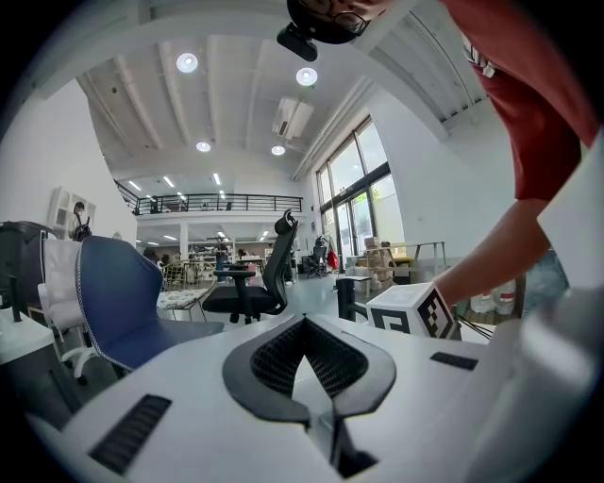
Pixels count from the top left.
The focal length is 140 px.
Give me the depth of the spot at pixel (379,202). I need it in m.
3.09m
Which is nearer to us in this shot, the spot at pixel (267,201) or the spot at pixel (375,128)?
the spot at pixel (375,128)
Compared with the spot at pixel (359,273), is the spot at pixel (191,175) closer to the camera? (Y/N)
N
